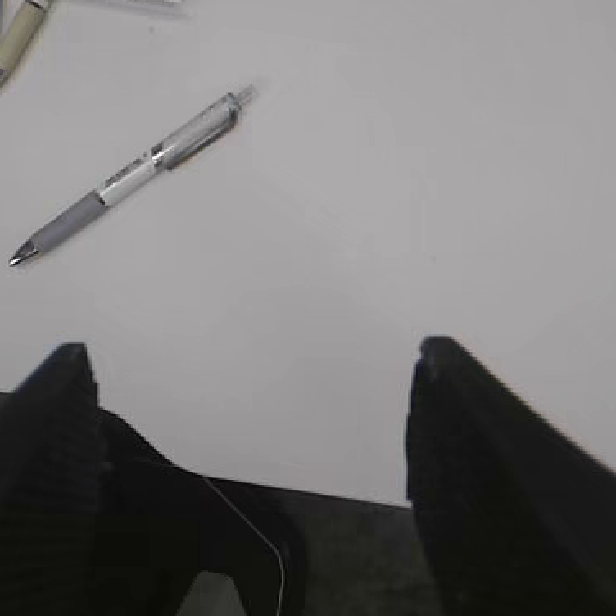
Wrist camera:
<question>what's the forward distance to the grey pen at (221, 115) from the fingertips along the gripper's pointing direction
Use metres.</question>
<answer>That'd be 0.281 m.</answer>
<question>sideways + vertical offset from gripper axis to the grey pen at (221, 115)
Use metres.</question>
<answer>You'd move 0.008 m left and 0.056 m down.</answer>
